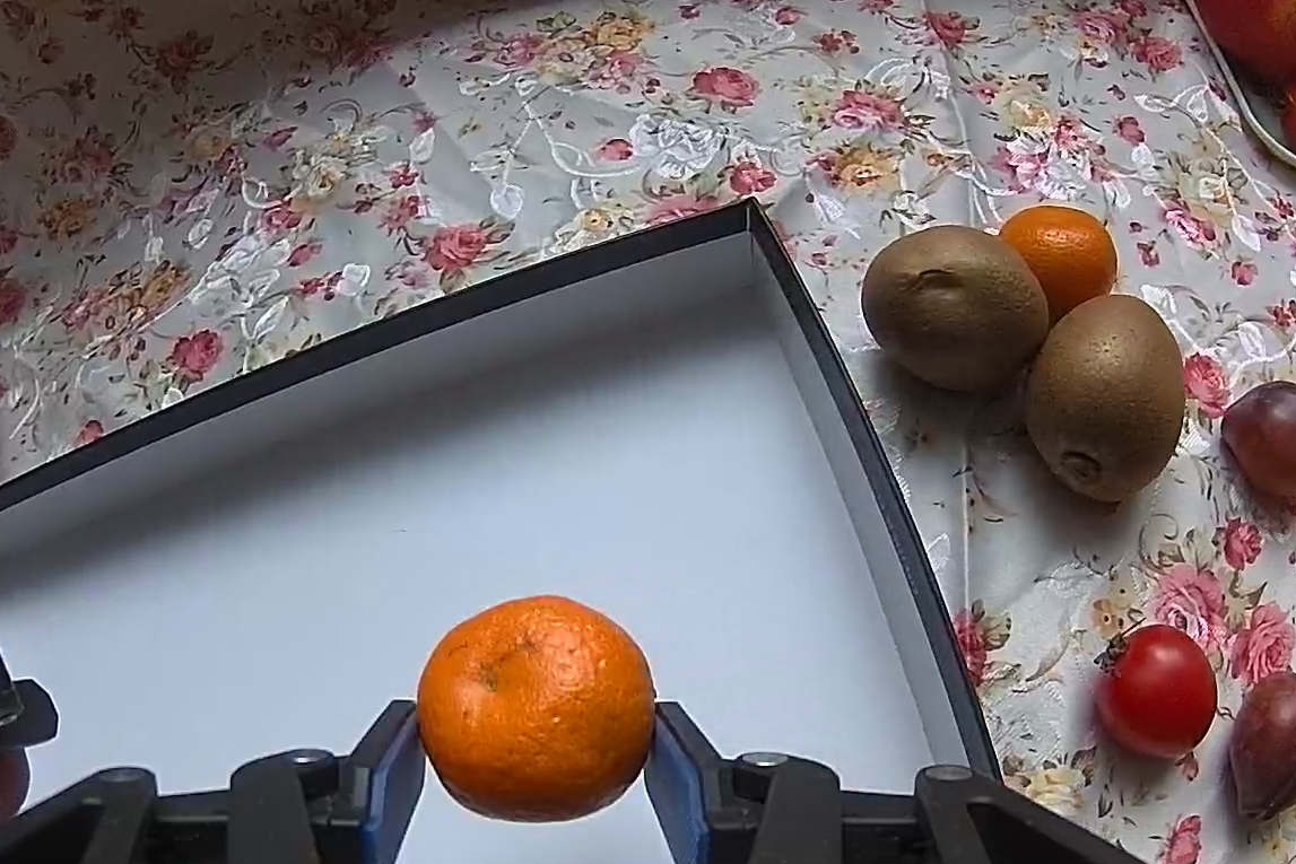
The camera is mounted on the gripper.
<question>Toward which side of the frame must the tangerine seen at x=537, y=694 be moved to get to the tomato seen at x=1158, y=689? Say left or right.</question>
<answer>right</answer>
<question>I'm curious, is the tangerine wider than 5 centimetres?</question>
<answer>no</answer>
